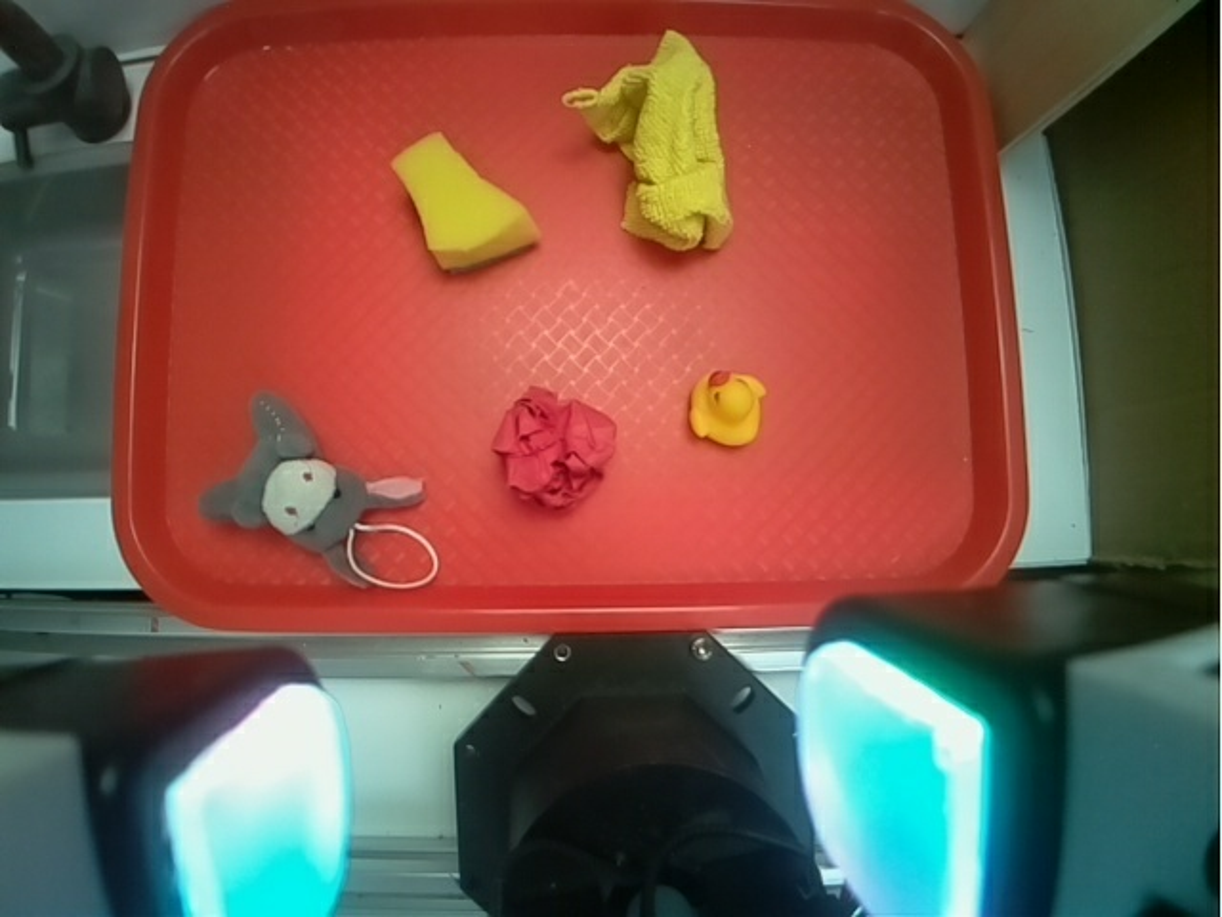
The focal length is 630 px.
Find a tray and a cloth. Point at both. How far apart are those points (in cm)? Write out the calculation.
Tray: at (860, 289), depth: about 29.7 cm
Cloth: at (674, 142), depth: about 25.4 cm
Offset across the image: about 10.7 cm
Depth offset = 29.7 - 25.4 = 4.3 cm
Total distance = sqrt(offset across the image^2 + depth offset^2) = sqrt(10.7^2 + 4.3^2) = 11.5 cm
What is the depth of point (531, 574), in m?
0.288
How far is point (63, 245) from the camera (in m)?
0.295
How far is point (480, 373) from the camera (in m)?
0.292
